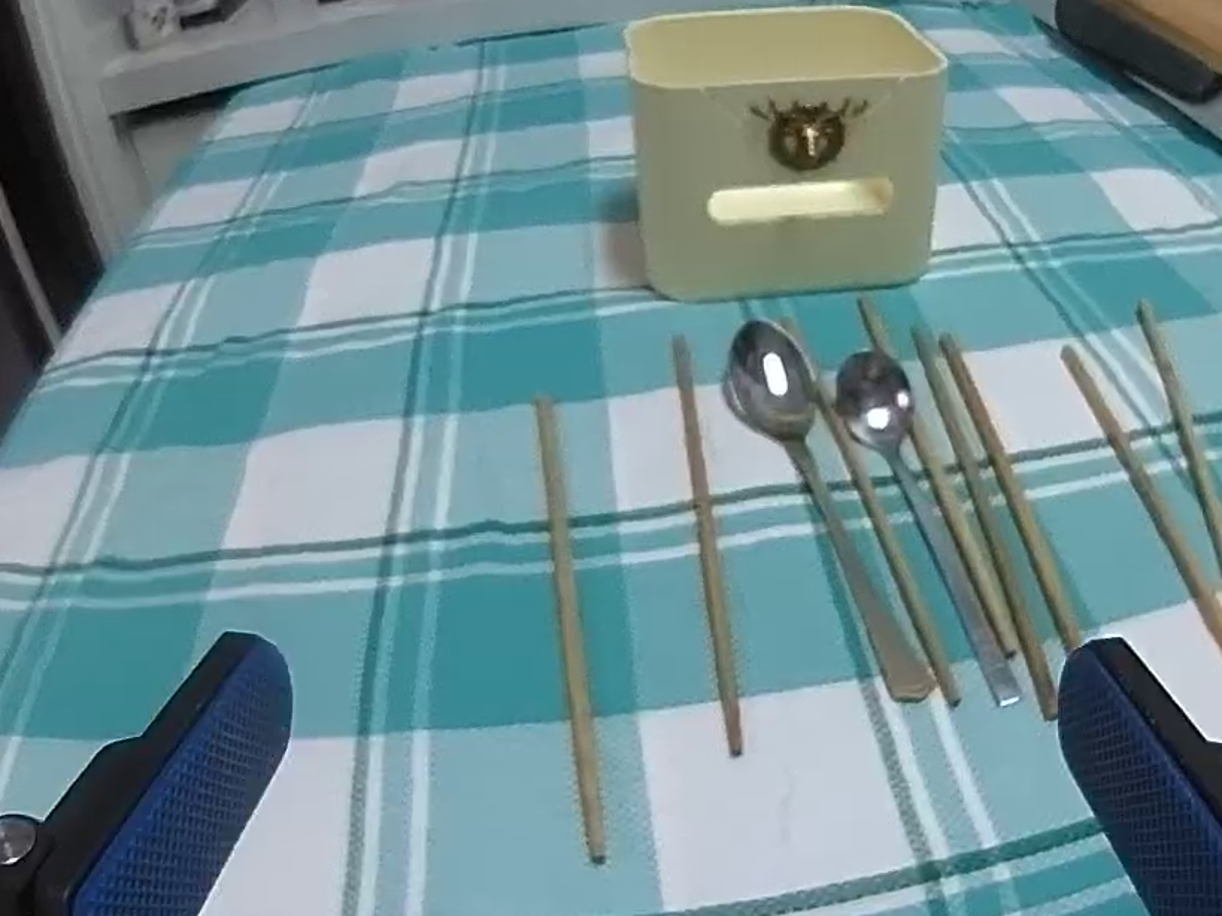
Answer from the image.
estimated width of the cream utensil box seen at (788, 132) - 15 cm
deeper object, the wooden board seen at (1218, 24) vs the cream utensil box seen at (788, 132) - the wooden board
